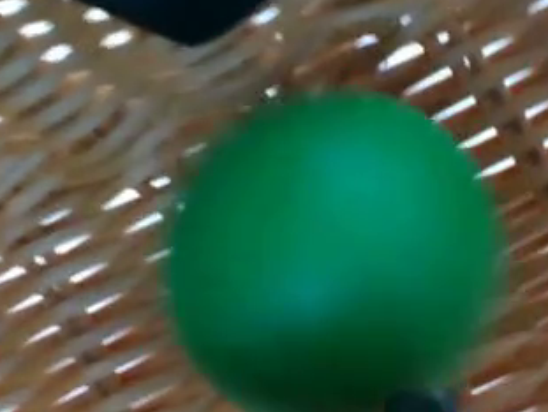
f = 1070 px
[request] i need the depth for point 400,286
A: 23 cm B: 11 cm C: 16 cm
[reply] B
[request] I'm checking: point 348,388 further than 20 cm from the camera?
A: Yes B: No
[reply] B
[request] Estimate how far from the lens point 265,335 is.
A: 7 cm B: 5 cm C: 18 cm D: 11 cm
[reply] D
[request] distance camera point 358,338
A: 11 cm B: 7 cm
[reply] A
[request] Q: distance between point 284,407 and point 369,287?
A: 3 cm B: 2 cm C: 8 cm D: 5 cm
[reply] B
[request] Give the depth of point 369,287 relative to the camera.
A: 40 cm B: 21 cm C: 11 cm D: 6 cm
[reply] C
